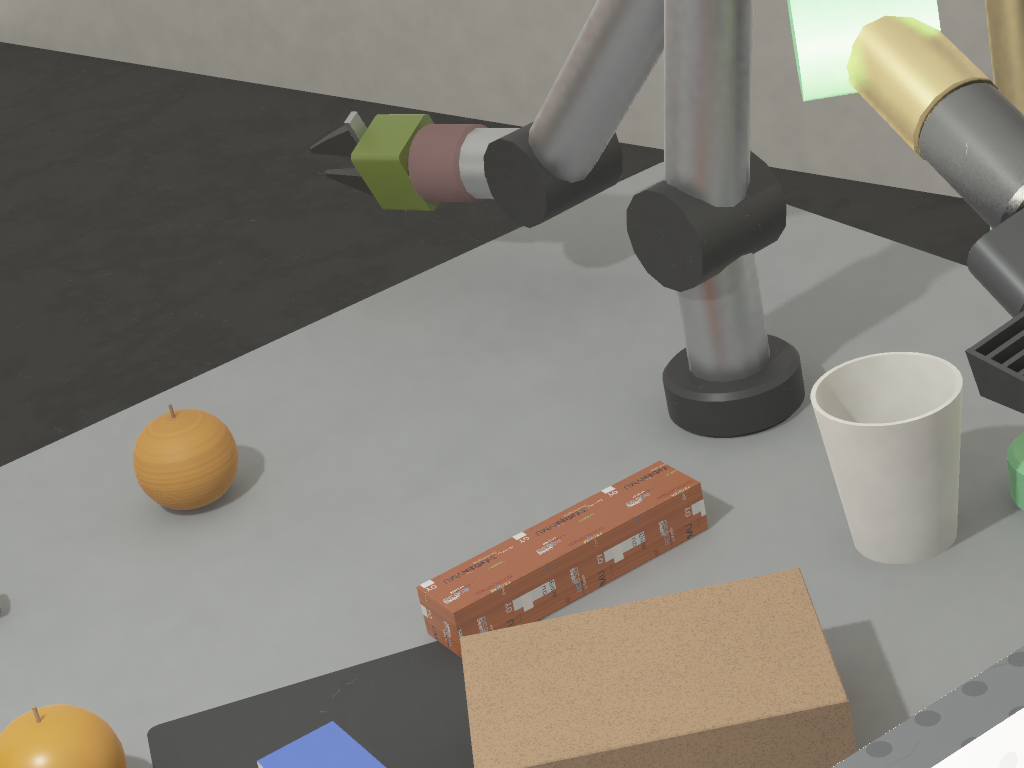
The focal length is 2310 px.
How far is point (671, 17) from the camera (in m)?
1.439
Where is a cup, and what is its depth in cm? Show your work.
Location: (898, 458)
Endpoints: (886, 353), (886, 562)
Size in pixels = 562 − 353 = 209 px
Real size ≈ 12.8 cm
Distance from the camera = focal length × real size / size in pixels = 2310 × 12.8 / 209 = 141.5 cm
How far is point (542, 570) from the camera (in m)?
1.408
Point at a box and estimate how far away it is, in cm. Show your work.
Location: (565, 556)
Endpoints: (427, 629), (700, 487)
Size in pixels = √((700 − 427)² + (629 − 487)²) = 308 px
Real size ≈ 19.6 cm
Distance from the camera = focal length × real size / size in pixels = 2310 × 19.6 / 308 = 147.0 cm
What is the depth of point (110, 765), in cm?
129.0
